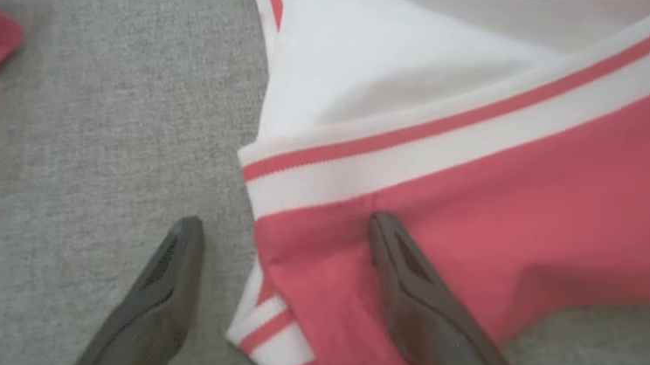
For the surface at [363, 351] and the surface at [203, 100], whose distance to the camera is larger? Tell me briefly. It's the surface at [203, 100].
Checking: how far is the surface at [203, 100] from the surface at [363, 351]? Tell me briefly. The distance is about 0.075 m.
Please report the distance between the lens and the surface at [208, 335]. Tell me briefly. It's 0.089 m away.
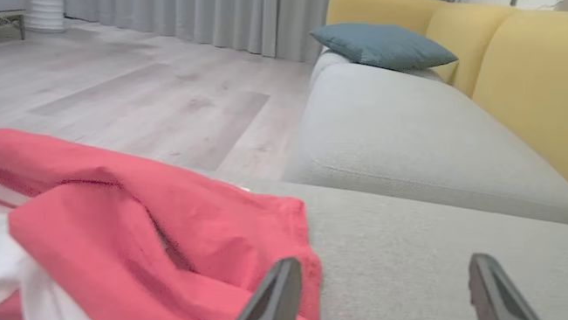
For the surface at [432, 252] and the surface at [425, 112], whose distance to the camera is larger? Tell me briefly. It's the surface at [425, 112].
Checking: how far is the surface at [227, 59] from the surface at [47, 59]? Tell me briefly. The distance is about 1.190 m.
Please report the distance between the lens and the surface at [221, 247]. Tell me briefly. It's 0.257 m away.
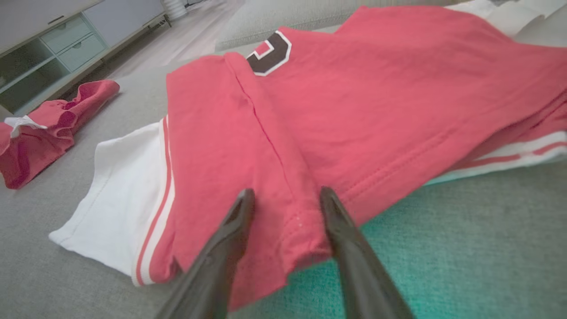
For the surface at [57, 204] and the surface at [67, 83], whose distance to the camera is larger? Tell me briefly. It's the surface at [67, 83].
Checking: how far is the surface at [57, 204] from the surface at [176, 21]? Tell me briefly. The distance is about 3.497 m.
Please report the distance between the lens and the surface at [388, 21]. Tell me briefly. It's 0.194 m away.
